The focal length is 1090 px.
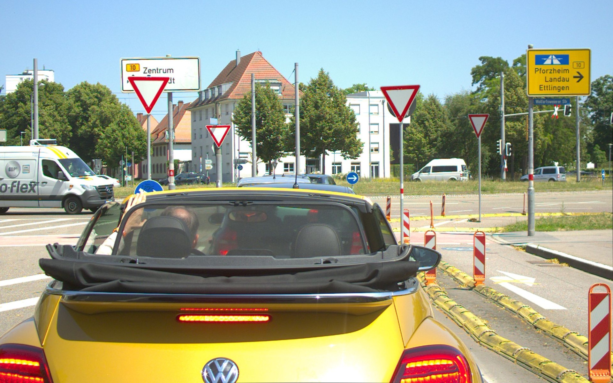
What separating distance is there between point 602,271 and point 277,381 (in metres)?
14.6

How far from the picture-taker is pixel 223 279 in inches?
151

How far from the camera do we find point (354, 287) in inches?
147

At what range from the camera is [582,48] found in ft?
83.8

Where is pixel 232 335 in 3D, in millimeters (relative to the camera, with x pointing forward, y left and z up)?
(3525, 233, -475)

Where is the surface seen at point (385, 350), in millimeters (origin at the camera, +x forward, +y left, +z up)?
(3473, -257, -515)

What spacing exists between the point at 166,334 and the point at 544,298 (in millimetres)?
10775

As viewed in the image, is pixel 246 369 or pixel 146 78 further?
pixel 146 78

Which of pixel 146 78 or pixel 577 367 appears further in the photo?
pixel 146 78

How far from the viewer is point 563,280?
1606 cm

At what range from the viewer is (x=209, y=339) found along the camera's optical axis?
3455 mm

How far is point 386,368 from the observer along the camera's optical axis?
3434 millimetres

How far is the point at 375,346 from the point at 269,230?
4.11ft

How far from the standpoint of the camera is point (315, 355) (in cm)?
343

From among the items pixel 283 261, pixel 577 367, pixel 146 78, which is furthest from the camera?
pixel 146 78

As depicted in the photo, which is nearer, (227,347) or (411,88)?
(227,347)

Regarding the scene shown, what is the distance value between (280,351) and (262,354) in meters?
0.06

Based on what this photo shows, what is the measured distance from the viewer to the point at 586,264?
58.8ft

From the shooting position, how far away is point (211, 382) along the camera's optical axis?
3.28 m

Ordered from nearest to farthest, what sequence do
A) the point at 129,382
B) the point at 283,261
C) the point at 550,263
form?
the point at 129,382 → the point at 283,261 → the point at 550,263

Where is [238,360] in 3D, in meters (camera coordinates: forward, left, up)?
(3.39, 0.21, -0.53)

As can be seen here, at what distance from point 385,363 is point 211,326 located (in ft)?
1.84

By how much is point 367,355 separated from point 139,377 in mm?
717
